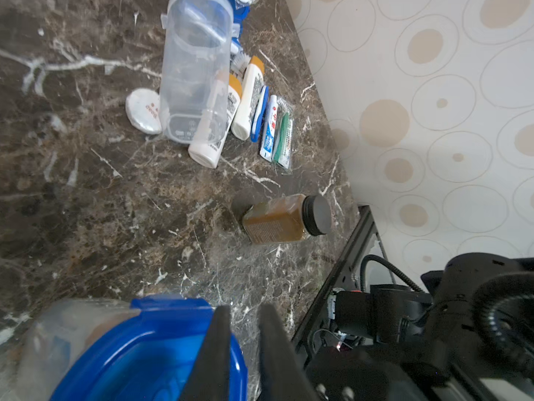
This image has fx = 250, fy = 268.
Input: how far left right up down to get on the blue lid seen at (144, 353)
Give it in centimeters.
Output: Left by 3.5 cm; down by 0.2 cm.
